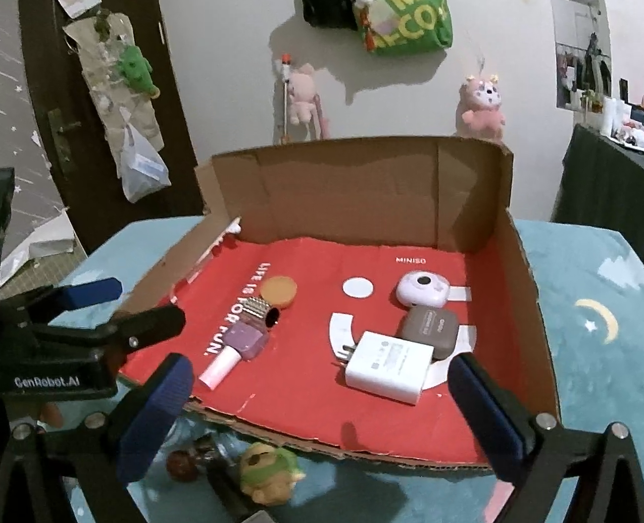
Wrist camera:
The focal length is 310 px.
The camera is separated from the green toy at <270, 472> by one hundred fifty-five millimetres.
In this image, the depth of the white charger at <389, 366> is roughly two hundred thirteen millimetres.
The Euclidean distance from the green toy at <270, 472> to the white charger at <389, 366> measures one hundred twelve millimetres.
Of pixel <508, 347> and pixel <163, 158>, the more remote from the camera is pixel <163, 158>.
